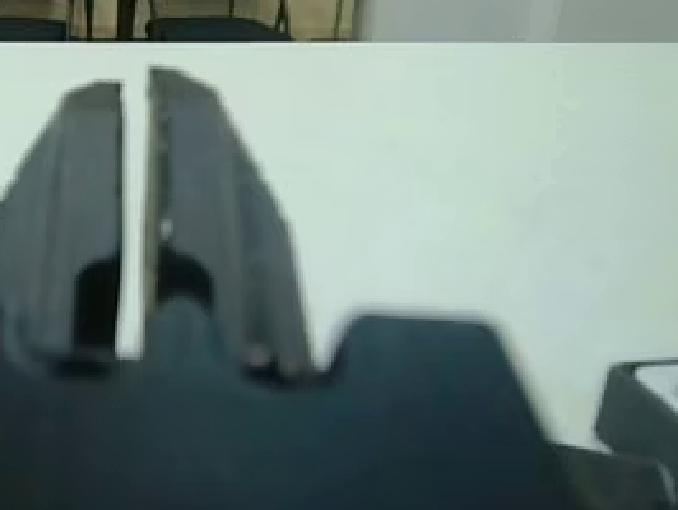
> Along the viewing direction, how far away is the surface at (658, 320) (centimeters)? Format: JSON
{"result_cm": 30.5}
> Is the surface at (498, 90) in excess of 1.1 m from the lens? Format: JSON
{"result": false}
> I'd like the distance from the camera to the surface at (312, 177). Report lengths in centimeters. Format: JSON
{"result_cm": 40.1}
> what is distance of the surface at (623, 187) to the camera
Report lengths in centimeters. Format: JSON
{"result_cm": 43.4}
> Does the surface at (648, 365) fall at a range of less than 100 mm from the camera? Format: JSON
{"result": false}
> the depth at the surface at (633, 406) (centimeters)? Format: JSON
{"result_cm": 22.7}
